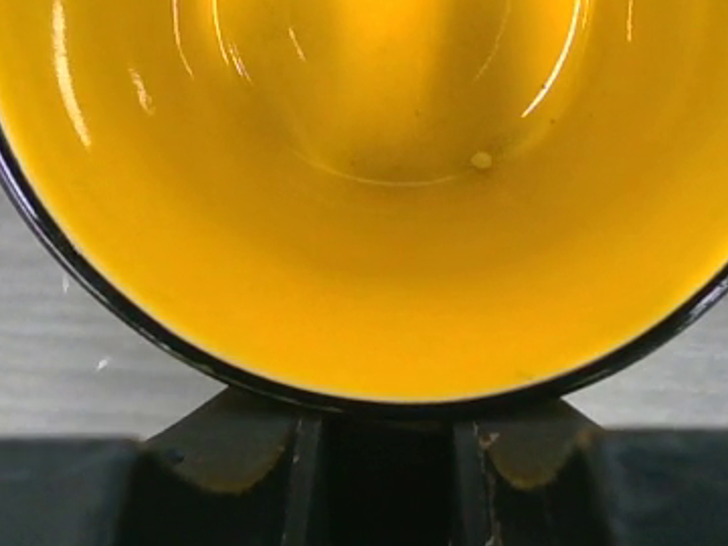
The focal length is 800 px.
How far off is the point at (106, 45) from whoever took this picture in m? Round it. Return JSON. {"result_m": 0.10}
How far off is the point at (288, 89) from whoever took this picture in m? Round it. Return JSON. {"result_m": 0.13}
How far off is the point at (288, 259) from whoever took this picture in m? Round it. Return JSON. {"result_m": 0.11}
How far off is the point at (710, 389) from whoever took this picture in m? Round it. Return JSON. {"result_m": 0.24}
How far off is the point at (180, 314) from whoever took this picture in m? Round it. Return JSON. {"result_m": 0.09}
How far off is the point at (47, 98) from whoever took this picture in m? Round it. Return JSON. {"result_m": 0.09}
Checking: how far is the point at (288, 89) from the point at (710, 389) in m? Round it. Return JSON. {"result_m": 0.17}
